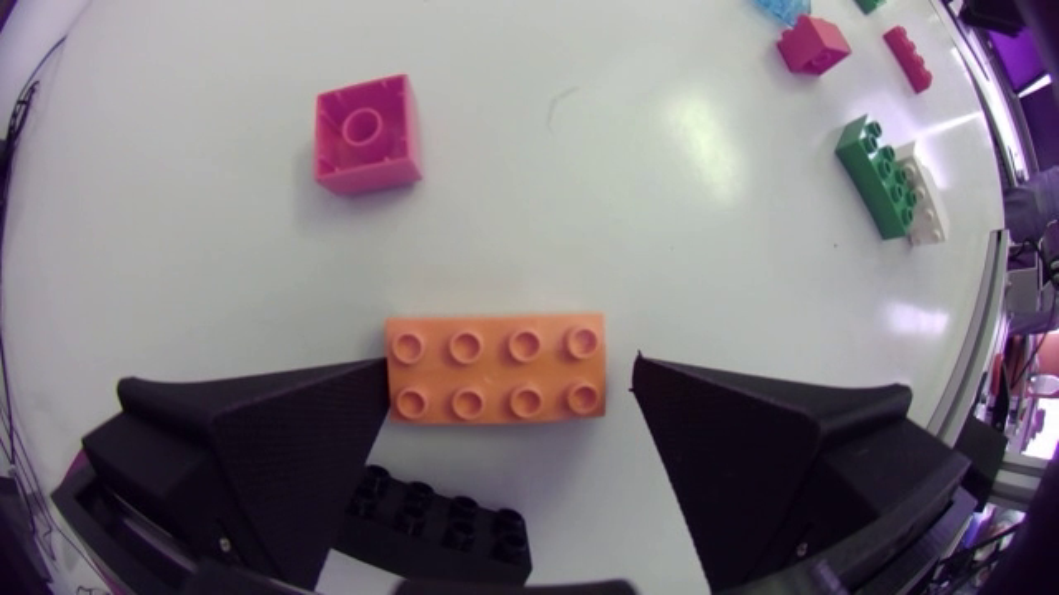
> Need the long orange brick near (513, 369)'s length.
6.3 centimetres, roughly.
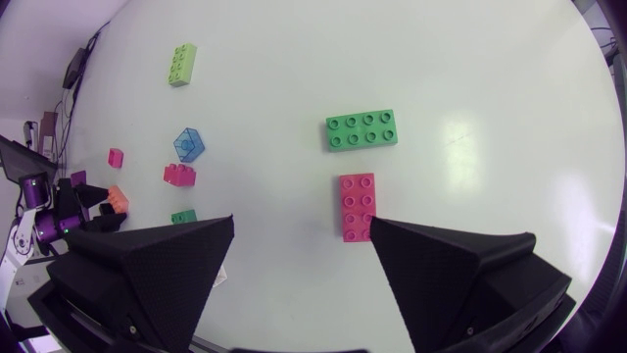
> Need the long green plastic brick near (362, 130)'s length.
6.3 centimetres, roughly.
